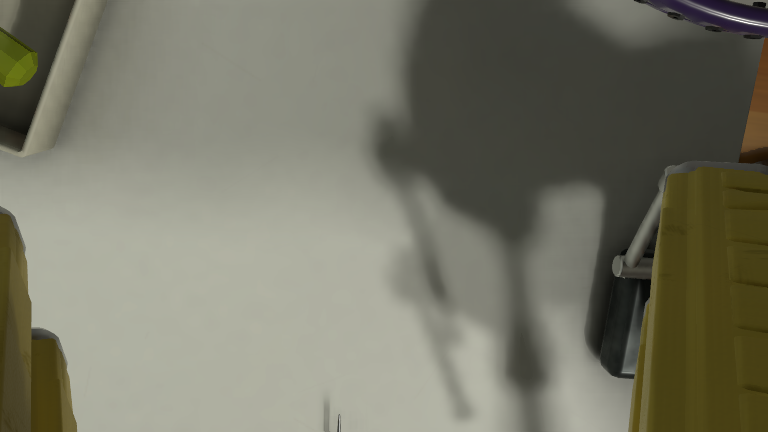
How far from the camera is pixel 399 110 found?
0.27 m

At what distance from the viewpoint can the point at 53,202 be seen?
266 millimetres

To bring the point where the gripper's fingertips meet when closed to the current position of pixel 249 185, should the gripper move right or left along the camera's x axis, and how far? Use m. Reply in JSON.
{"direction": "left", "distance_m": 0.044}

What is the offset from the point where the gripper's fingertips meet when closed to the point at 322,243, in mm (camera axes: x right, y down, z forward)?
(-17, -1, 134)

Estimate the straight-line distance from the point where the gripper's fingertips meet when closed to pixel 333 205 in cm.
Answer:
13.3

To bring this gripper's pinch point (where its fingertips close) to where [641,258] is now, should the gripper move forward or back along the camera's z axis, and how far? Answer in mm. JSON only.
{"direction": "forward", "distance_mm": 104}

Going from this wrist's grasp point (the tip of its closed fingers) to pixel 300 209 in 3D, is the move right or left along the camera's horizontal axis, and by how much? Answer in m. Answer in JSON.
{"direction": "left", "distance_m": 0.025}

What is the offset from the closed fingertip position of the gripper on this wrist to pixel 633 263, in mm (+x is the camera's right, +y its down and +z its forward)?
(96, 5, 105)

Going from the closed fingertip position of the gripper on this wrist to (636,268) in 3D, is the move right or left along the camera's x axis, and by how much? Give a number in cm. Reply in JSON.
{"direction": "right", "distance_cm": 9.8}

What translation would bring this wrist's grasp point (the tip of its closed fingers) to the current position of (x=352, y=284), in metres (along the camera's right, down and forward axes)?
(-0.005, 0.016, 0.138)

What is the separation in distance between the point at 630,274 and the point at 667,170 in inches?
1.97

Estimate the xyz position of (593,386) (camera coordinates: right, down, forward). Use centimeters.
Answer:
(9.1, 7.4, 30.5)

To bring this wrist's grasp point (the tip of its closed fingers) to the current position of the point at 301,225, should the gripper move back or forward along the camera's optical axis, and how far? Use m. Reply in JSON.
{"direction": "forward", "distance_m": 0.131}

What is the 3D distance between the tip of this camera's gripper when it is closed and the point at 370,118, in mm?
135

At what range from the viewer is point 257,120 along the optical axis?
0.27 m

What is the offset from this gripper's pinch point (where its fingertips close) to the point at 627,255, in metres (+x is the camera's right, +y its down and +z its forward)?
(0.094, 0.002, 0.104)

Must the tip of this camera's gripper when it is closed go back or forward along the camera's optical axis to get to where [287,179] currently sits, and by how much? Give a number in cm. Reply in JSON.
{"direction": "forward", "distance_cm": 12.7}

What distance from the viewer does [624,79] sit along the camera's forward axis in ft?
0.92
